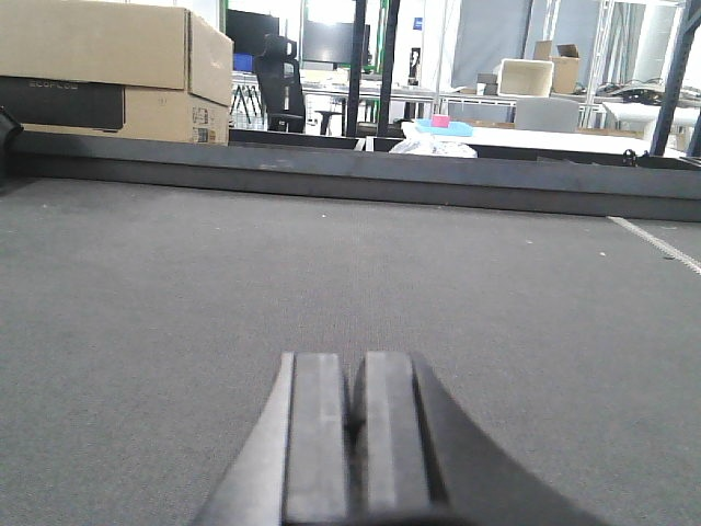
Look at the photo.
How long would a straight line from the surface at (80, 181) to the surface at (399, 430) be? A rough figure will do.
~40in
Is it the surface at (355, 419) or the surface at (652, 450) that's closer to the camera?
The surface at (355, 419)
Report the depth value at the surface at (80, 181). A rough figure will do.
~38in
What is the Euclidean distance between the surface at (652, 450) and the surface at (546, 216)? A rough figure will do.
~25in
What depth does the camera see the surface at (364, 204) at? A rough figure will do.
~37in
